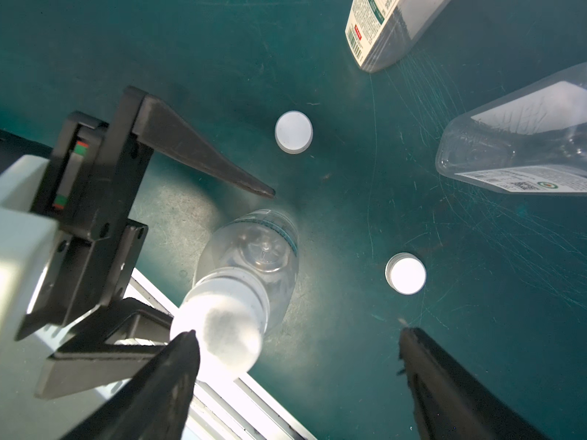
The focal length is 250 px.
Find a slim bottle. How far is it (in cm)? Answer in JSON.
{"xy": [558, 138], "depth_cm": 14.8}
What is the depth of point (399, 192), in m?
0.272
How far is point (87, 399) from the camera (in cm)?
28.1
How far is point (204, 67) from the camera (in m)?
0.263
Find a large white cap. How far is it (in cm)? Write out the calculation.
Position in the image: (223, 310)
Endpoints: (174, 317), (262, 335)
Apparent size = √((262 − 174)² + (335 − 317)²) = 90 px
True size ≈ 3.8 cm
Depth = focal length × true size ÷ apparent size = 250 × 3.8 ÷ 90 = 10.6 cm
